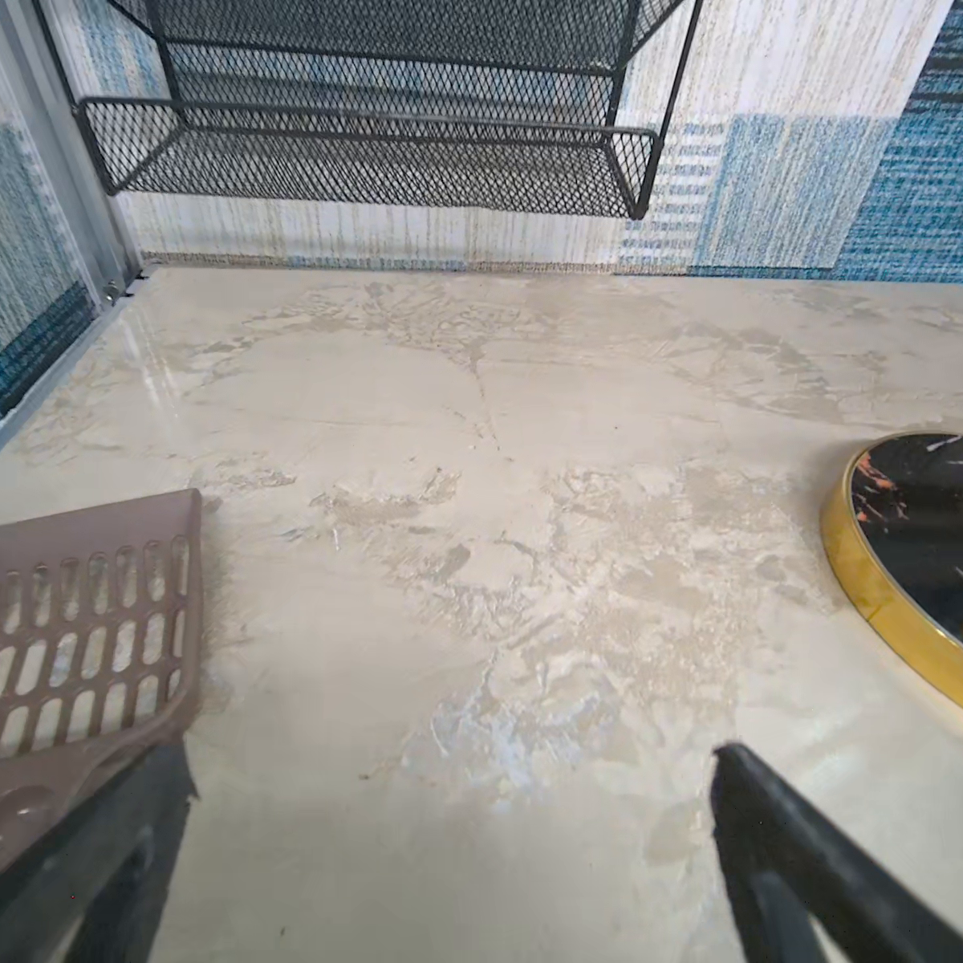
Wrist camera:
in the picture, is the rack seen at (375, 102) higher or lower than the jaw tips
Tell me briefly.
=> The rack seen at (375, 102) is higher in the picture.
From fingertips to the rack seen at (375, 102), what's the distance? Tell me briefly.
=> Approximately 16.7 inches.
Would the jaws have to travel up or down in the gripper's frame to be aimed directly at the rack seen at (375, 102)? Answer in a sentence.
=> It's up.
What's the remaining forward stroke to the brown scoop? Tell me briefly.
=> 3.1 inches.
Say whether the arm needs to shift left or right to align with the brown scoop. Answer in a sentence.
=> Pretty sure it's left.
